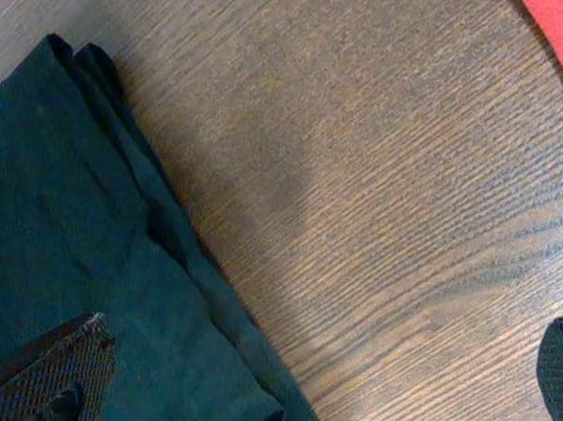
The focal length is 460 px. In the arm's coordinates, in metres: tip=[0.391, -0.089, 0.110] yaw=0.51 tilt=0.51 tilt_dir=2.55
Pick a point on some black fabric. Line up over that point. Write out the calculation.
Black fabric: pixel (36, 235)
Going straight down, the gripper lands at: (391, 251)
Error right in the image ≈ -0.204 m
Error up in the image ≈ 0.000 m
Image right, in the arm's axes = (cos(yaw), sin(yaw)) = (cos(0.51), sin(0.51)) = (0.873, 0.488)
Image up, in the arm's axes = (-sin(yaw), cos(yaw)) = (-0.488, 0.873)
Move = error right × image right + error up × image up = -0.204 × (0.873, 0.488) + 0.000 × (-0.488, 0.873) = (-0.178, -0.100) m
New position = tip + move = (0.391, -0.089) + (-0.178, -0.100) = (0.213, -0.189) m
Distance to move = √((-0.178)² + (-0.100)²) = 0.204 m
Lined up before moving (within 0.02 m)? 0.204 ≥ 0.02, so no
